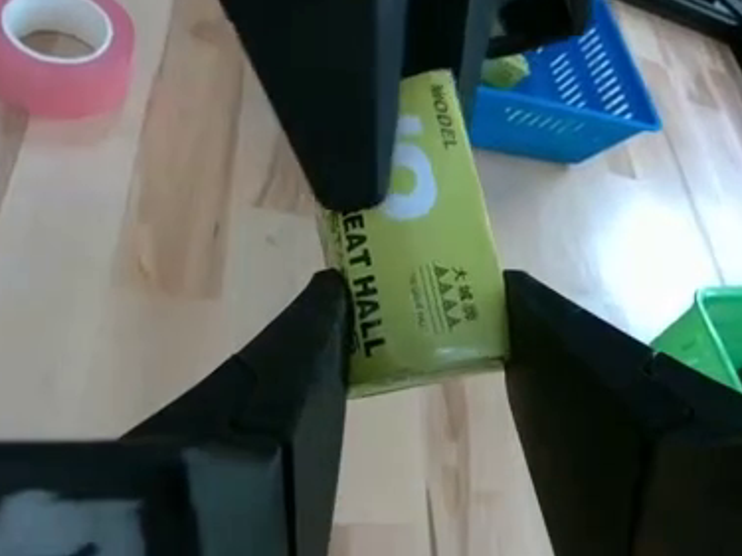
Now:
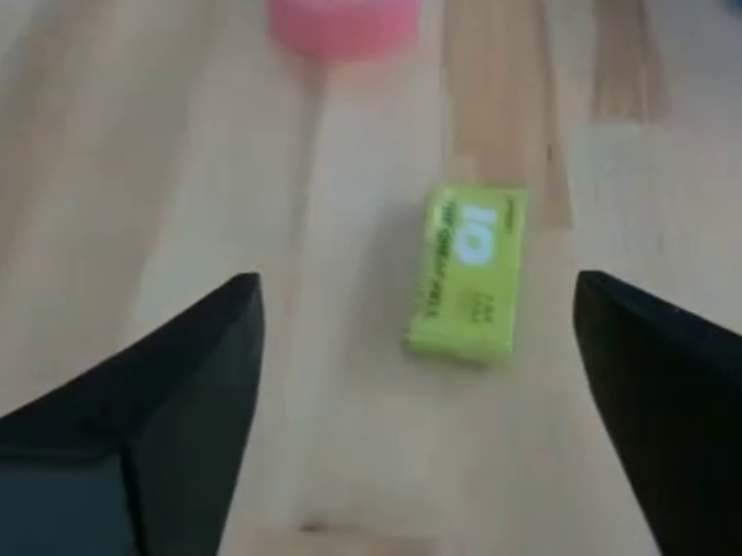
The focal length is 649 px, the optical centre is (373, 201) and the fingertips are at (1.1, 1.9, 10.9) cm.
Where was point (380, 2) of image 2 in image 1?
[88, 73]
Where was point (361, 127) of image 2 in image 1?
[51, 184]
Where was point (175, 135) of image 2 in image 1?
out of view
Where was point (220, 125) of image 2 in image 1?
out of view
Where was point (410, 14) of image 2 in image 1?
[117, 88]
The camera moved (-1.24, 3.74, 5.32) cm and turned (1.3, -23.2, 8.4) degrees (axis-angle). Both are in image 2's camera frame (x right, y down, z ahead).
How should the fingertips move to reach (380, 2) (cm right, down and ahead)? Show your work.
Same point in image 1: (88, 73)
Lens distortion: small
Without the rotation = (88, 73) rotated by (-1.3, 23.2, -8.4) degrees = (354, 120)
Shift in y = 120 − 2 = 118 px
Pixels from centre = 120 − 201 = -81 px
Depth = (focal length × move down − pixels from centre × move ahead) ÷ shift = (649 × 3.74 − (-81) × 5.32) ÷ 118 = (2427.26 − (-430.92)) ÷ 118 = 2858.18 ÷ 118 = 24.2 cm
Right of the camera = (x − centre x) × depth ÷ focal length = (380 − 373) × 24.2 ÷ 649 = 0.3 cm
Down from the camera = (y − centre y) × depth ÷ focal length = (2 − 201) × 24.2 ÷ 649 = -7.4 cm
Offset = (right, down, depth) − fingertips = (0.3, -7.4, 24.2) − (1.1, 1.9, 10.9) = (-0.8, -9.3, 13.3) cm
Would closing now pinch that exact spot? no
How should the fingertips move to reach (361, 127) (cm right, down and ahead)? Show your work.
Same point in image 1: (51, 184)
Lens distortion: small
Without the rotation = (51, 184) rotated by (-1.3, 23.2, -8.4) degrees = (338, 224)
Shift in y = 224 − 127 = 97 px
Pixels from centre = 224 − 201 = 23 px
Depth = (focal length × move down − pixels from centre × move ahead) ÷ shift = (649 × 3.74 − 23 × 5.32) ÷ 97 = (2427.26 − 122.36) ÷ 97 = 2304.9 ÷ 97 = 23.8 cm
Right of the camera = (x − centre x) × depth ÷ focal length = (361 − 373) × 23.8 ÷ 649 = -0.4 cm
Down from the camera = (y − centre y) × depth ÷ focal length = (127 − 201) × 23.8 ÷ 649 = -2.7 cm
Offset = (right, down, depth) − fingertips = (-0.4, -2.7, 23.8) − (1.1, 1.9, 10.9) = (-1.5, -4.6, 12.9) cm
Would closing now pinch that exact spot? no
